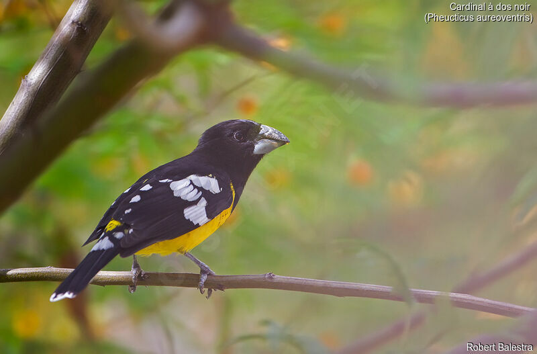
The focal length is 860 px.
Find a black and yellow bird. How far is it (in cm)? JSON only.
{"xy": [177, 202], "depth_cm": 59.8}
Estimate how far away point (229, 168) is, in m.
0.688
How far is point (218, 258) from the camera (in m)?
0.812
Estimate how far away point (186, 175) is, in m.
0.622
